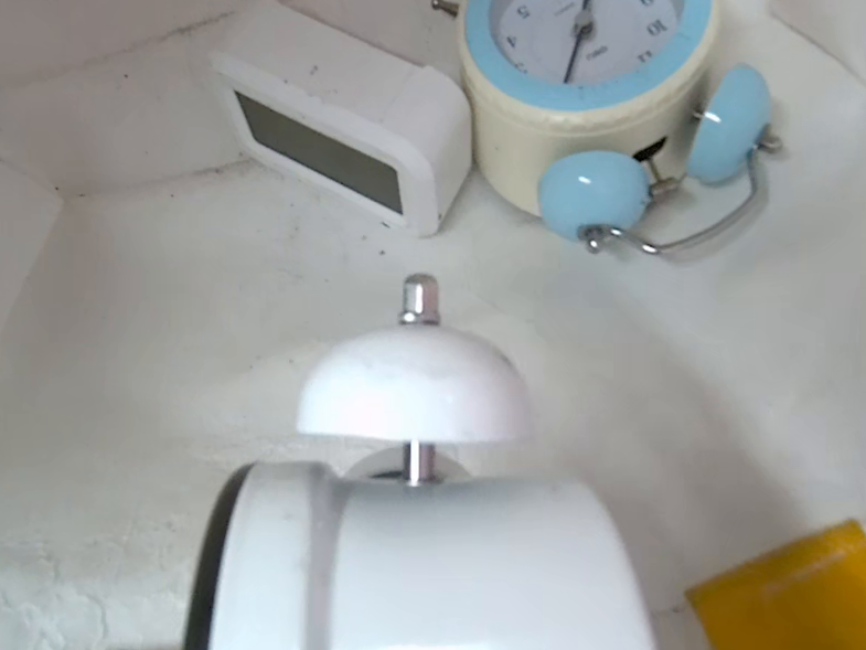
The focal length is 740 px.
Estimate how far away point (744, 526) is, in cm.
17.7
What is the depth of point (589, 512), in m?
0.095
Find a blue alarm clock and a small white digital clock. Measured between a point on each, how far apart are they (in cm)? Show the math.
Blue alarm clock: at (595, 51), depth ≈ 23.1 cm
Small white digital clock: at (340, 132), depth ≈ 23.4 cm
Offset across the image ≈ 8.3 cm
Depth offset = 23.4 - 23.1 = 0.3 cm
Distance = √(offset across the image² + depth offset²) = √(8.3² + 0.3²) = 8.3 cm
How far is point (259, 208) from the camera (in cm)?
28.3
